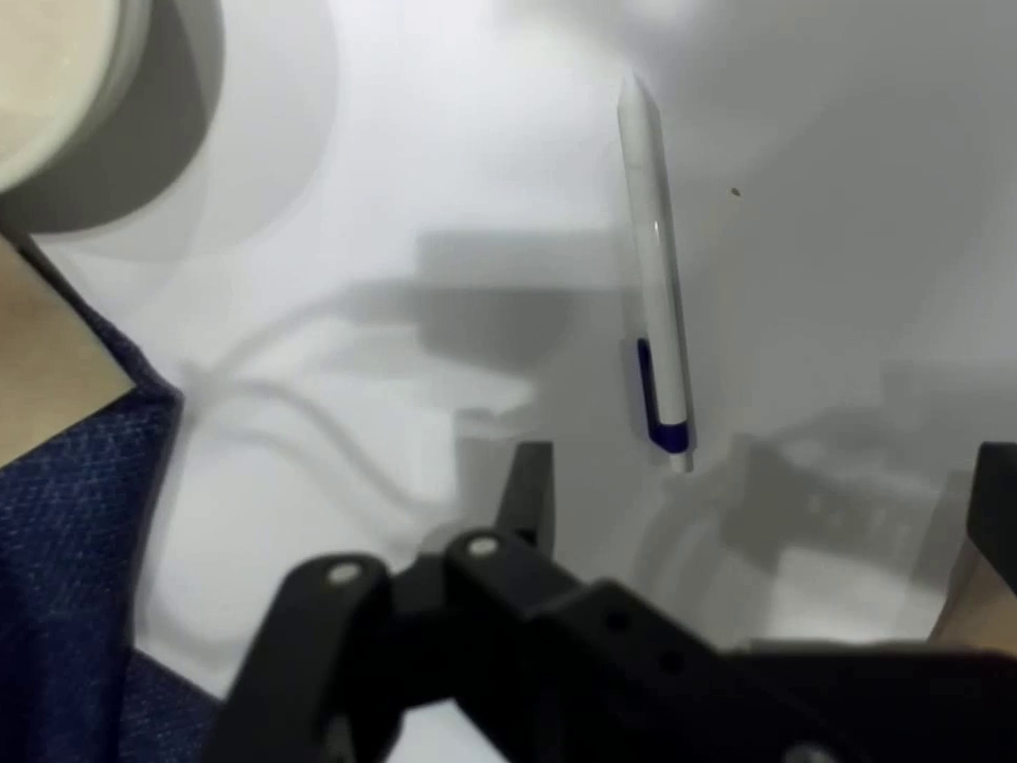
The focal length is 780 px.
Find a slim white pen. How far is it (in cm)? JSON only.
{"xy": [656, 264], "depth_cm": 27.6}
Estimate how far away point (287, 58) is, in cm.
24.7
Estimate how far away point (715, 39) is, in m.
0.255
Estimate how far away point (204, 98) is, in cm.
24.9
